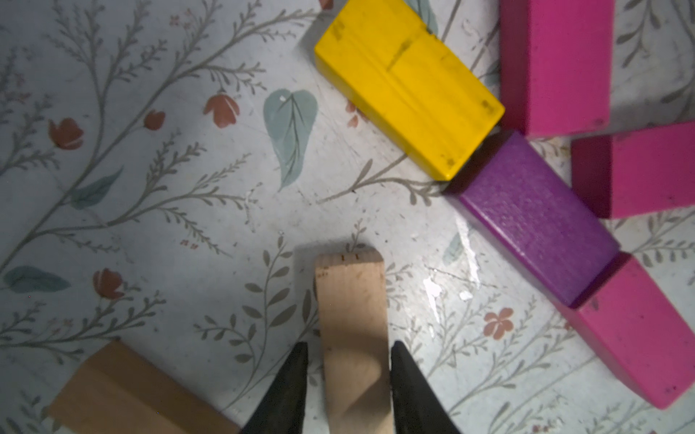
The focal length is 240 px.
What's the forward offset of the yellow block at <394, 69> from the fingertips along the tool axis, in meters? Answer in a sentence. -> Along where the gripper points, the separation between its tips and the yellow block at <394, 69> is 0.024 m.
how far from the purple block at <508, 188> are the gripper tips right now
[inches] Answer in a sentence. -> The gap from the gripper tips to the purple block at <508, 188> is around 3.2 in.
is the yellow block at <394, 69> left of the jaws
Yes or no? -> No.
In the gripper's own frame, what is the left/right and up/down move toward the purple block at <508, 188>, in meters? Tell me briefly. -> Move 0.054 m to the right and 0.059 m up.
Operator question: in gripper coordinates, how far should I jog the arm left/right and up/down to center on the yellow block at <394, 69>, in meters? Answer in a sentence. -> Move the gripper 0.014 m to the right and 0.092 m up.
